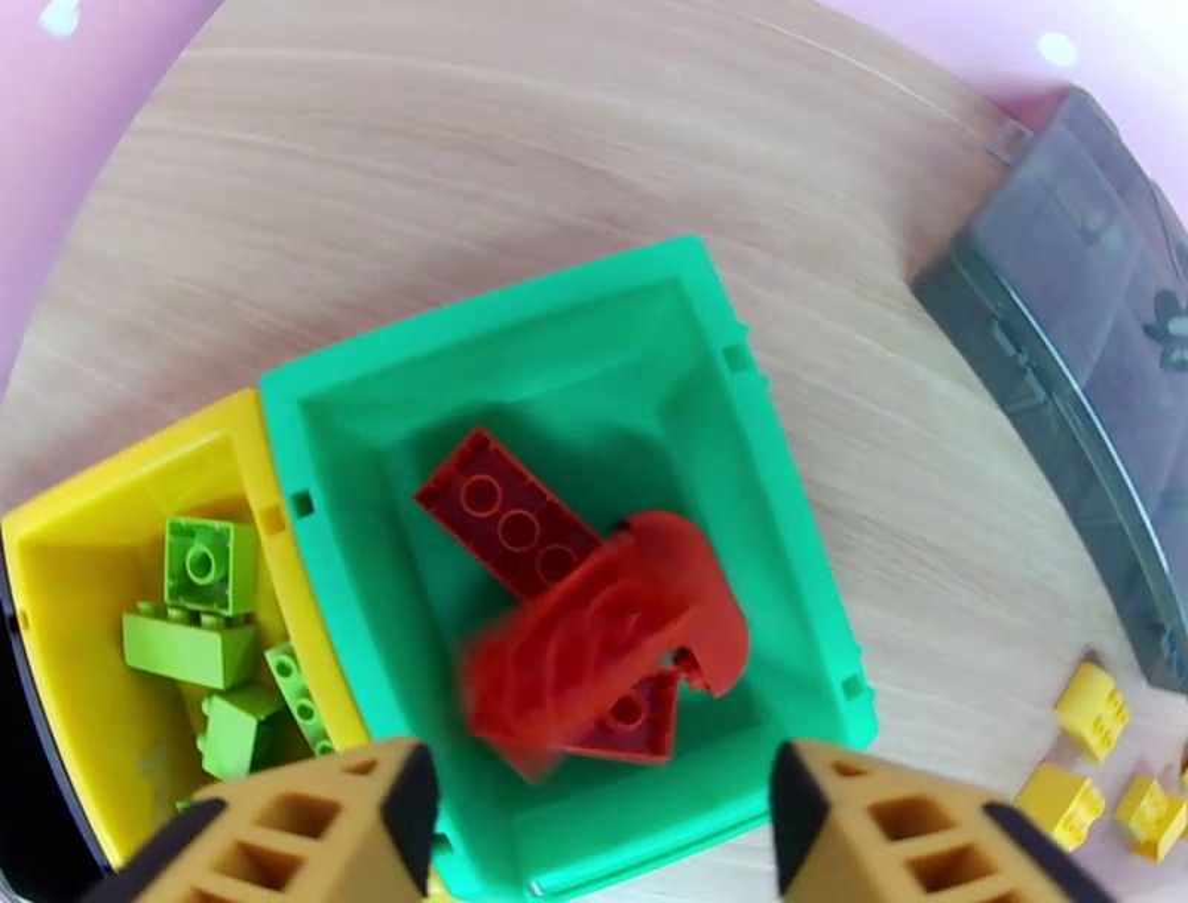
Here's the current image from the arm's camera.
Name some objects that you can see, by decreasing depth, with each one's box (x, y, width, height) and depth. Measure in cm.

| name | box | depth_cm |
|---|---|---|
| green plastic bin | [261, 238, 615, 662] | 22.4 |
| red toy brick | [416, 428, 185, 174] | 19.7 |
| red toy brick | [566, 670, 114, 95] | 19.1 |
| green toy brick | [165, 517, 93, 99] | 18.9 |
| green toy brick | [264, 642, 70, 114] | 18.4 |
| red toy brick | [463, 511, 285, 239] | 18.1 |
| green toy brick | [123, 603, 135, 88] | 16.8 |
| green toy brick | [196, 683, 89, 97] | 16.7 |

